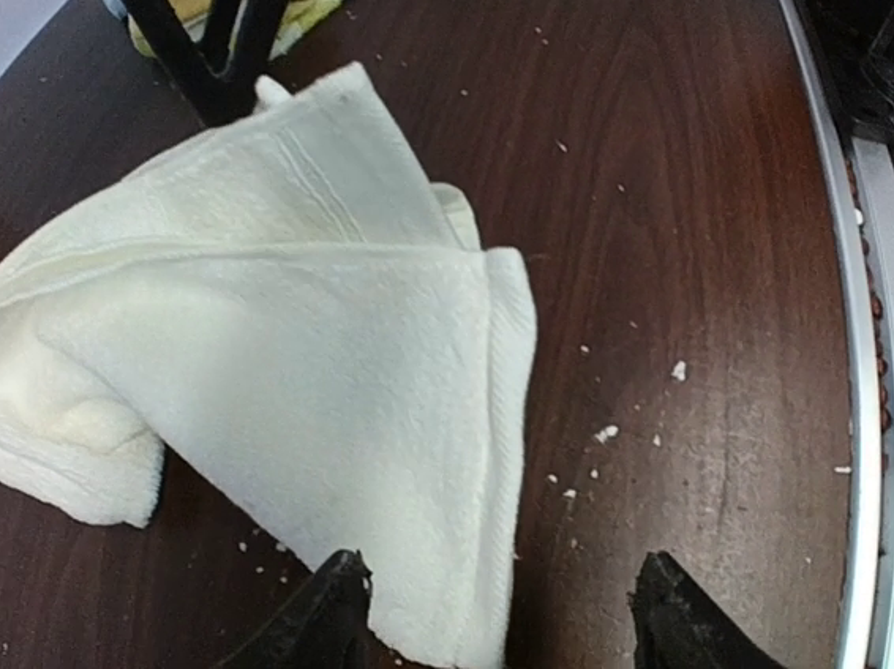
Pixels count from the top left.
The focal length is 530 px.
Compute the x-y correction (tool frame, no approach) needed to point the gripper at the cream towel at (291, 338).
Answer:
Left 59 mm / up 19 mm.
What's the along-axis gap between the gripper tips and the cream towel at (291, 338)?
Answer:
63 mm.
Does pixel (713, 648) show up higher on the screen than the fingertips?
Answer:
No.
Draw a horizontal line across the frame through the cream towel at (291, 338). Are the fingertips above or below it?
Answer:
Below.
